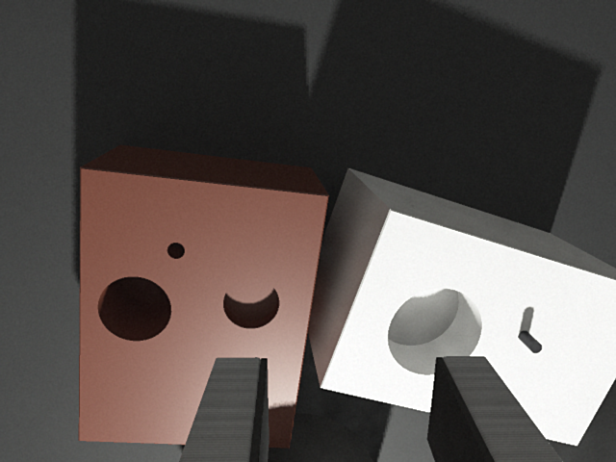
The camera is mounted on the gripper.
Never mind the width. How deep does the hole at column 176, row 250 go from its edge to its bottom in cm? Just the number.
1.1
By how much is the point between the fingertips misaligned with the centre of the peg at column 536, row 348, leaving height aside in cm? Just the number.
9.1
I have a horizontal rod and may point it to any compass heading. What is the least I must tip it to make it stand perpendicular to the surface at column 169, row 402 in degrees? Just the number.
90
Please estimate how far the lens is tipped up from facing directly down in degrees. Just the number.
19
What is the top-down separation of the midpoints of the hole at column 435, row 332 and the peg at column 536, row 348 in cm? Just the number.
3.4
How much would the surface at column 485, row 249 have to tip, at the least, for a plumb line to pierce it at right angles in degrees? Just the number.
0
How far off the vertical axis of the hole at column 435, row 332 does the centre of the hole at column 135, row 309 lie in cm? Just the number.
11.0
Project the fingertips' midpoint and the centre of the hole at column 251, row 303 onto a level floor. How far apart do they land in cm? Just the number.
3.5
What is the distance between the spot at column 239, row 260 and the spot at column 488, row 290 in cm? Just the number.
9.1
